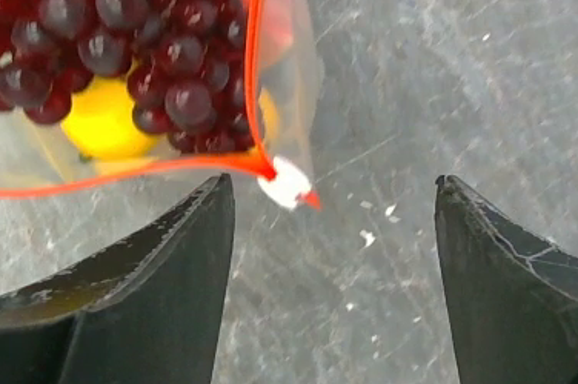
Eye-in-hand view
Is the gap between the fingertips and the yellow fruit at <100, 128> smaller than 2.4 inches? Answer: no
